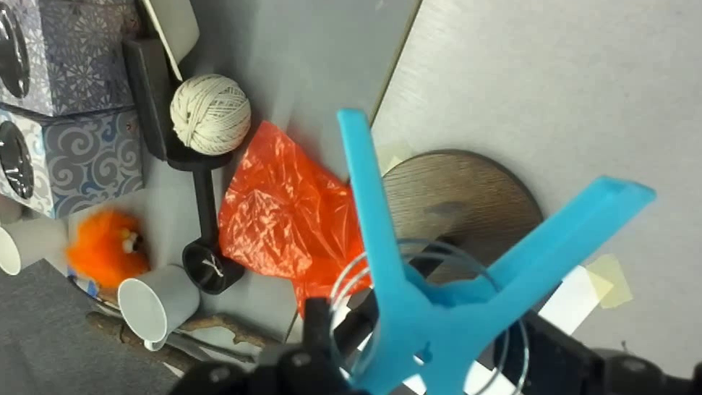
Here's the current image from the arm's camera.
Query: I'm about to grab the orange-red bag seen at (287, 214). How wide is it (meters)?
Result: 0.155 m
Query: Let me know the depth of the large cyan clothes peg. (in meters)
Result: About 0.154 m.
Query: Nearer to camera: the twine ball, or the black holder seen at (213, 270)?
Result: The twine ball, I think.
